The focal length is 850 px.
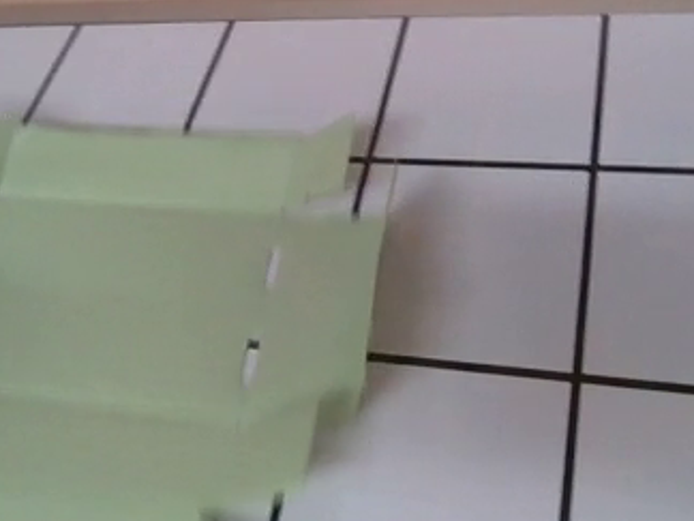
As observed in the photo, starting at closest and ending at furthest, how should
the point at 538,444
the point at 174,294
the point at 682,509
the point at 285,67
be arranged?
the point at 682,509 → the point at 538,444 → the point at 174,294 → the point at 285,67

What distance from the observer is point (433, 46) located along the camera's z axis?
42.6 centimetres

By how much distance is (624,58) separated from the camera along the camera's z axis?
395mm

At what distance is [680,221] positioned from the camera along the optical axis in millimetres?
339

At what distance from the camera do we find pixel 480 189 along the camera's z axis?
369 mm

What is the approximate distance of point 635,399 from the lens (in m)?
0.30

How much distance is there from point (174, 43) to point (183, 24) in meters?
0.01

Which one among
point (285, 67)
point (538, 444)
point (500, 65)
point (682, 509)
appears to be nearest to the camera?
point (682, 509)

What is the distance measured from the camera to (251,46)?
0.46 m

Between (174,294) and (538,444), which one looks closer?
(538,444)

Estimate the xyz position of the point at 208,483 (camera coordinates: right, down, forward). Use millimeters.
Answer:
(-52, 83, 316)

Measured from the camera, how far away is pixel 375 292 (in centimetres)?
34.9

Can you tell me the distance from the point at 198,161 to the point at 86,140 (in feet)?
0.23

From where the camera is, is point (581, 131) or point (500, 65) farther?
point (500, 65)

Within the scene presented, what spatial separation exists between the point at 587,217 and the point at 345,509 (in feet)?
0.50

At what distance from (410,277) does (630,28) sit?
170mm

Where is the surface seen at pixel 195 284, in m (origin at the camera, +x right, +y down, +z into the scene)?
(-0.066, 0.010, 0.371)

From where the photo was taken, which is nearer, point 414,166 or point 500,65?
point 414,166

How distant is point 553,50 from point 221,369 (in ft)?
0.71

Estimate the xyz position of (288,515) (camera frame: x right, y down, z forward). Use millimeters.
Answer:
(-21, 91, 303)

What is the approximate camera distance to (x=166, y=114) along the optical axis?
43.8 centimetres

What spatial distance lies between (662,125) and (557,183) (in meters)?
0.05

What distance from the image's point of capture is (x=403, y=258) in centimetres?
35.6
